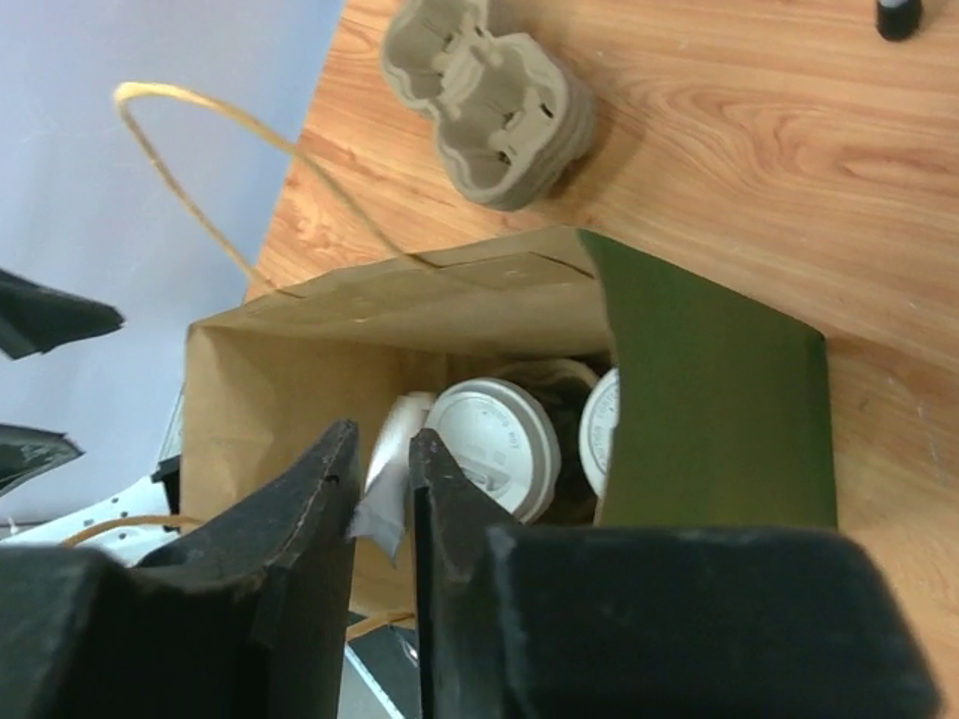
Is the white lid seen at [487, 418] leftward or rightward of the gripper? Right.
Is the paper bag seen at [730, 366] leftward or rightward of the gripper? Right.
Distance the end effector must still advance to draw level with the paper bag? 64 millimeters.
